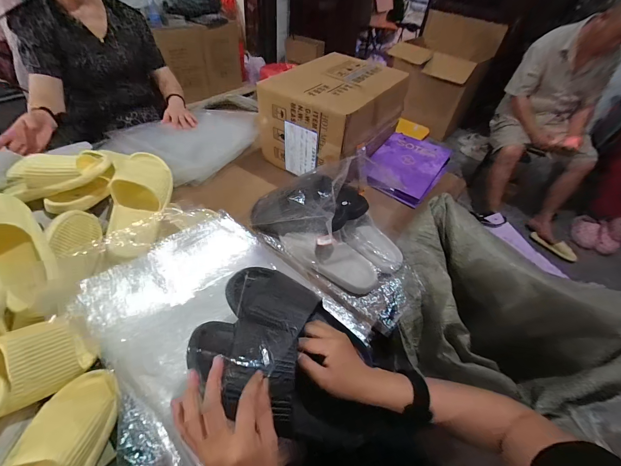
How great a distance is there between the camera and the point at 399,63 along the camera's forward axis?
1985mm

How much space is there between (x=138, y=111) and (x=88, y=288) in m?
0.83

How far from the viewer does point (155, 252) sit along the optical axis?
0.54 meters

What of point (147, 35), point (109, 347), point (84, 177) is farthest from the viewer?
point (147, 35)

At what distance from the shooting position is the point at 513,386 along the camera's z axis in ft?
1.87

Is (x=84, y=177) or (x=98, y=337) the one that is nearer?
(x=98, y=337)

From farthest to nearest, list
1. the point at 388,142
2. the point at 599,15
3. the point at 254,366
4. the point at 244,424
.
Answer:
the point at 599,15 → the point at 388,142 → the point at 254,366 → the point at 244,424

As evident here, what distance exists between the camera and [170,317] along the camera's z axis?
47.8 cm

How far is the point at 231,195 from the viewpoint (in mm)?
762

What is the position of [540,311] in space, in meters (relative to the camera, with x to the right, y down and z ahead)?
(0.498, 0.170, 0.597)

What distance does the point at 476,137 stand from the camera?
208.9 cm

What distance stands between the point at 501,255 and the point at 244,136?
781mm

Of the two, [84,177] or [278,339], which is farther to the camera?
[84,177]

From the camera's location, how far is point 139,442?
36.8cm

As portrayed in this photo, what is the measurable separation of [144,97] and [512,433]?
133.9 centimetres

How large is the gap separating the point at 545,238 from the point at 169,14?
8.734 ft

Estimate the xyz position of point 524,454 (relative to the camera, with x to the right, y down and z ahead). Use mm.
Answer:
(243, 252, 313)

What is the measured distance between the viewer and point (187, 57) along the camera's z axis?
185.6 centimetres

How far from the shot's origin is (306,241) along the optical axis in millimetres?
615

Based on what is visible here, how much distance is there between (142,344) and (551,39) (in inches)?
69.76

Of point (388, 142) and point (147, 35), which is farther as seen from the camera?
point (147, 35)

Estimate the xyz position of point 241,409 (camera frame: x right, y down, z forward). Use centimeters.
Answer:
(-6.9, 17.6, 27.6)

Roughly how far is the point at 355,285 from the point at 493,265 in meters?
0.29
